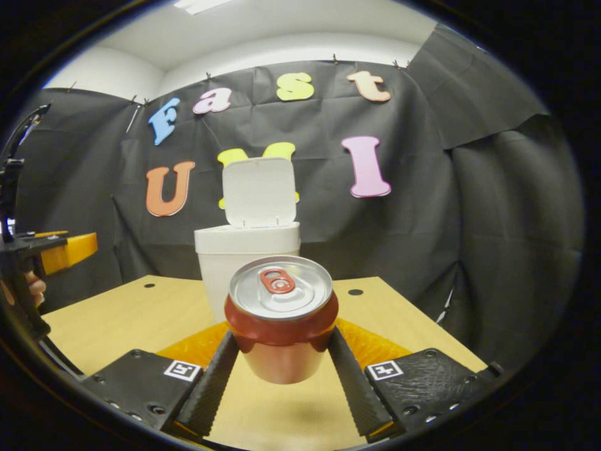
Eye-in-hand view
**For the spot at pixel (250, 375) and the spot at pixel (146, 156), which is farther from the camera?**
the spot at pixel (146, 156)

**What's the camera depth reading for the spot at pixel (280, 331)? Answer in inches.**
3.3 inches

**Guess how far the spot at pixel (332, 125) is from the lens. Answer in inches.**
30.7 inches

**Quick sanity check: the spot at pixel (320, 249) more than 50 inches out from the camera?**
no

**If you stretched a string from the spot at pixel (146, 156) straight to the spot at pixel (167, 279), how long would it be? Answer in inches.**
30.4 inches

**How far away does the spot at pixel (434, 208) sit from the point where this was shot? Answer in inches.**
28.2 inches

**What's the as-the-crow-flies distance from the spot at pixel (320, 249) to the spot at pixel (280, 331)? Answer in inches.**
27.7 inches

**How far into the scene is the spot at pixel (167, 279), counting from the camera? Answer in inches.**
31.0 inches

